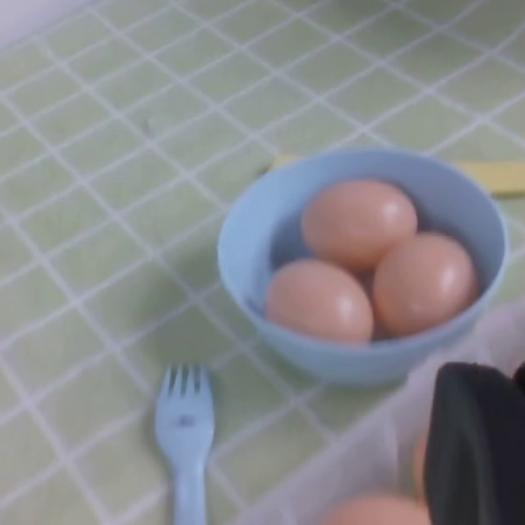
Which side of the egg @ (356, 218) is the inner side, facing the yellow plastic knife @ (506, 179), in the image, left or right?
=> right
If the robot must push one through a tight opening, which is the safer choice, the egg @ (356, 218) or the light-blue bowl @ (260, 239)?
=> the egg
Would the egg @ (356, 218) survive a crop that discards the right half of the image?
=> no
Which would be easier to squeeze onto a nearly full shelf, the light-blue bowl @ (260, 239) or the egg @ (356, 218)?
=> the egg
Which vertical rule-of-thirds line is the yellow plastic knife @ (506, 179) farther from: left or right?
=> left
